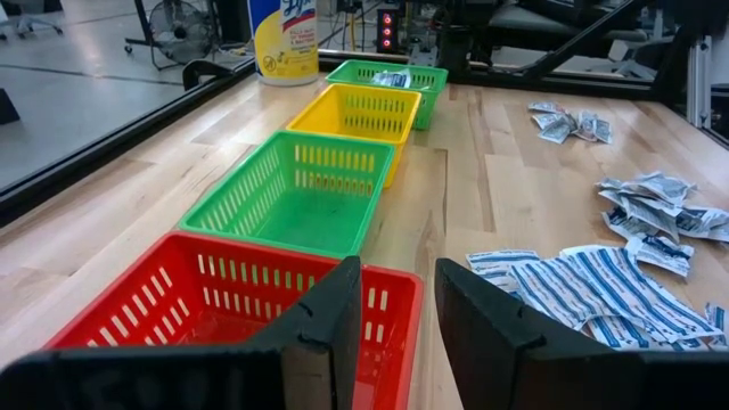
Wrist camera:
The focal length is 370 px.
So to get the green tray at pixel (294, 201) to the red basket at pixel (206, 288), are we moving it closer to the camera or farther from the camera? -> closer
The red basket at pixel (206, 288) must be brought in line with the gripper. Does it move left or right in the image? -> right
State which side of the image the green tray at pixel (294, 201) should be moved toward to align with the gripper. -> right
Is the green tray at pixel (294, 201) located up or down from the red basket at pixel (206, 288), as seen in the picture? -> up
